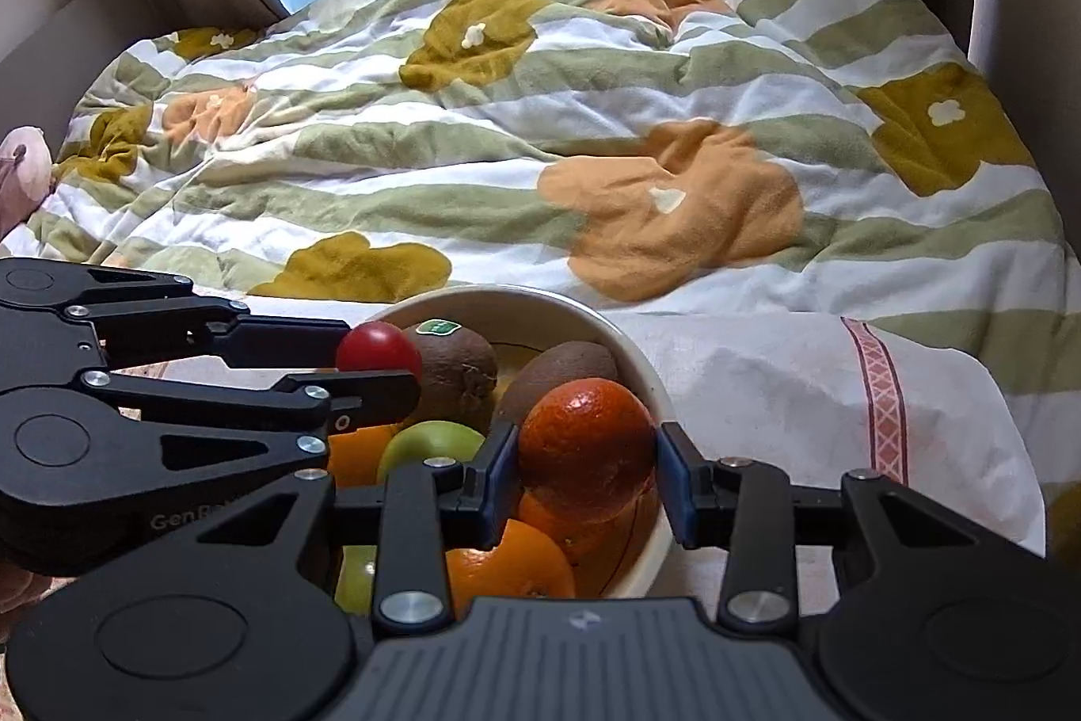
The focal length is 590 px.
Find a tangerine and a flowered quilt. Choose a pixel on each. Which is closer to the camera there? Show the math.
Tangerine: at (584, 444), depth ≈ 13.2 cm
Flowered quilt: at (761, 128), depth ≈ 63.1 cm
Compare the depths: 13.2 < 63.1
Closer: tangerine
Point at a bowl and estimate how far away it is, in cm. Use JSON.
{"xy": [523, 322], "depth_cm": 29.1}
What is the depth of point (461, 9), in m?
0.906
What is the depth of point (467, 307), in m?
0.296
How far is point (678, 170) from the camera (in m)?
0.661
